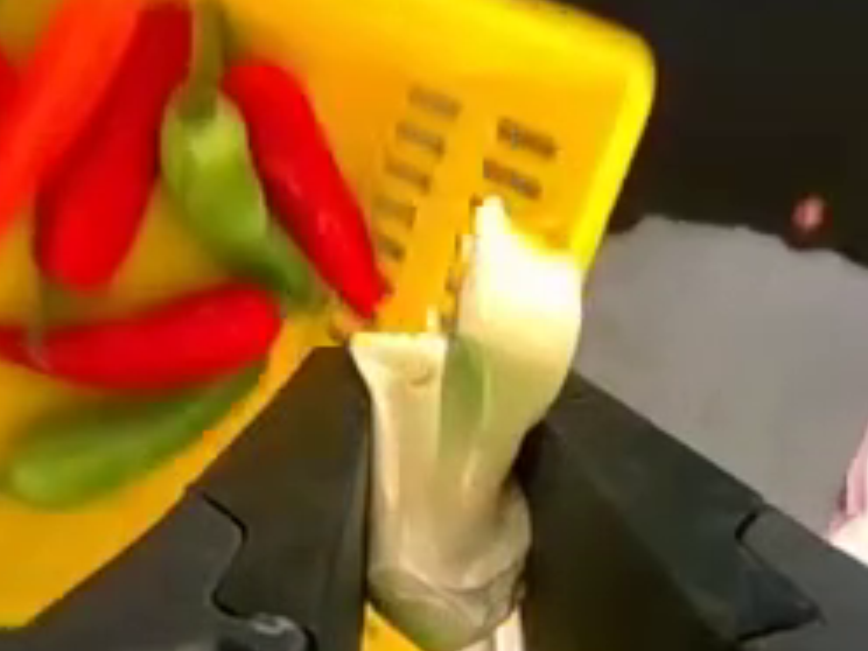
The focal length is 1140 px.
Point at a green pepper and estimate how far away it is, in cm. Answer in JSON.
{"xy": [211, 187], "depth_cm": 17.9}
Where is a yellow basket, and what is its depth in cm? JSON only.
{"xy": [477, 89], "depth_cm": 18.9}
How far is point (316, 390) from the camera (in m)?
0.094
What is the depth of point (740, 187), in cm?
28.9
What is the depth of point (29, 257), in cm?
18.2
